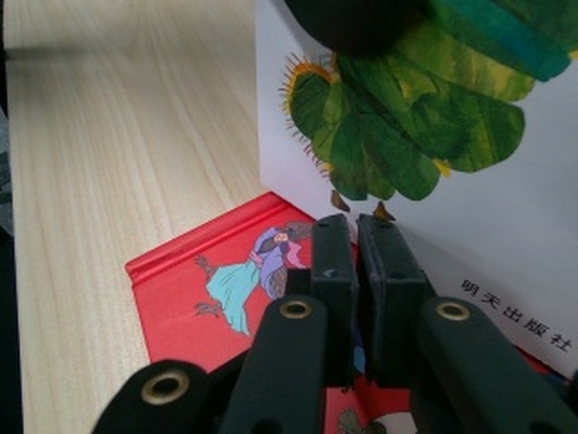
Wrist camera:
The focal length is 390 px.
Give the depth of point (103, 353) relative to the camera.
About 12.6 centimeters.
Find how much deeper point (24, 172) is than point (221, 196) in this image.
That's about 2.9 centimeters.
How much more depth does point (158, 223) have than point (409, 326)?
Around 8.2 centimeters deeper.
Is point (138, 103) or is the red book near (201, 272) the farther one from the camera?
point (138, 103)
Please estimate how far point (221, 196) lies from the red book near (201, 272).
It comes to 3.7 centimeters.
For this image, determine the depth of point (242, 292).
Maybe 11.6 centimeters.
